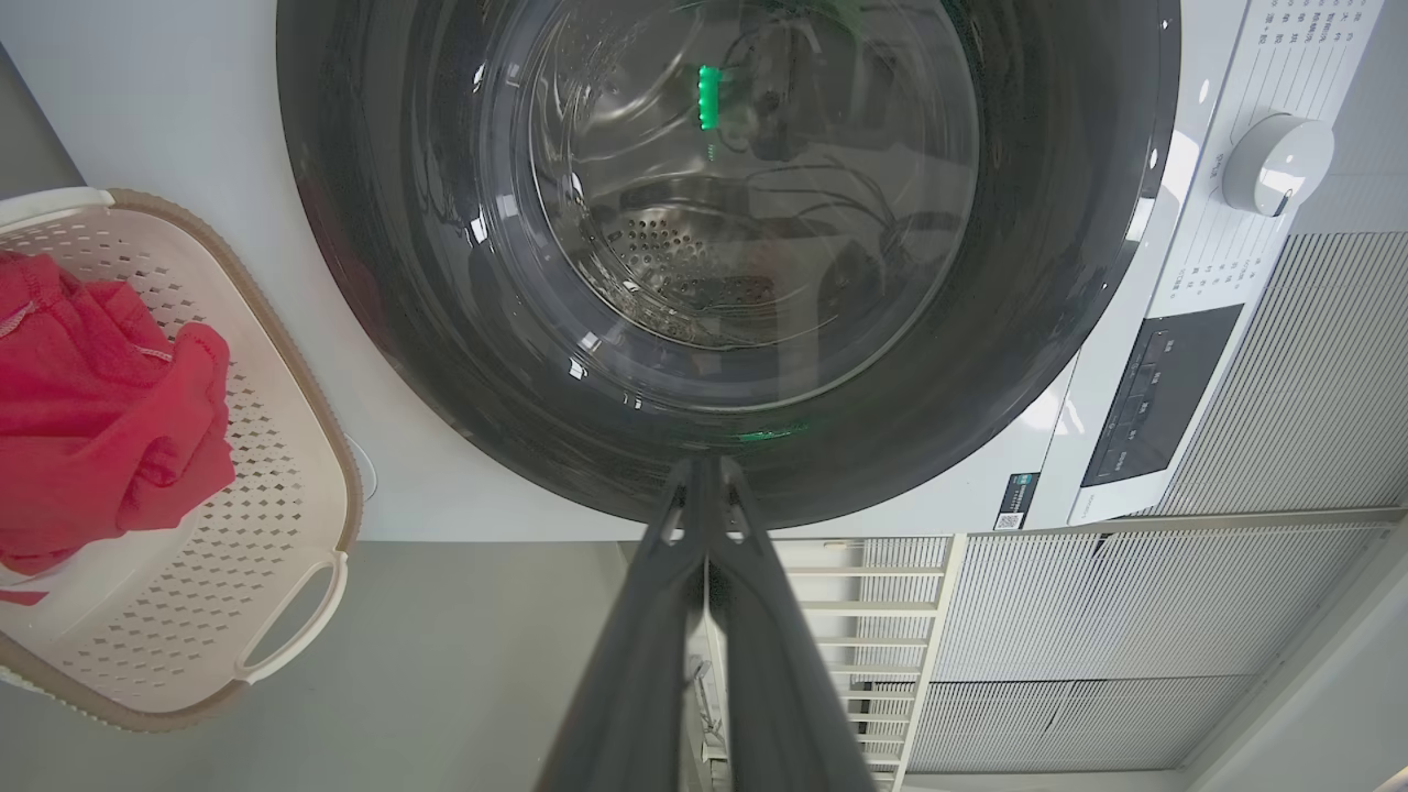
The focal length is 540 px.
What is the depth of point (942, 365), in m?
0.375
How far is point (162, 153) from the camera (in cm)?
36.5
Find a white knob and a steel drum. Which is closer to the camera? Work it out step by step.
White knob: at (1277, 162), depth ~ 30.1 cm
Steel drum: at (683, 254), depth ~ 41.8 cm
Compare the depths: 30.1 < 41.8
Closer to the camera: white knob
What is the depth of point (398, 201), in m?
0.335
